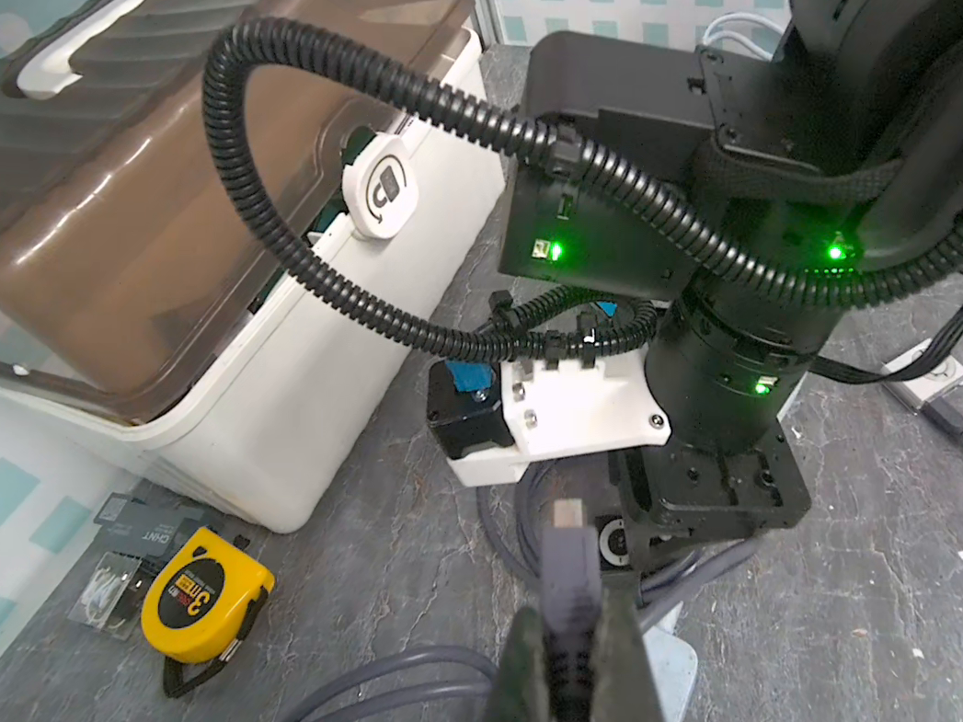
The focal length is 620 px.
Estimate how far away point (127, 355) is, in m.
0.253
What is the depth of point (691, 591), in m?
0.308
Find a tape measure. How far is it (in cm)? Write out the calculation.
Location: (212, 587)
Endpoints: (151, 587), (238, 646)
Apparent size = √((238 - 151)² + (646 - 587)²) = 105 px
Physical size ≈ 5.8 cm
Depth = focal length × physical size / apparent size = 620 × 5.8 / 105 = 34.2 cm
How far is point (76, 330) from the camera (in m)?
0.237
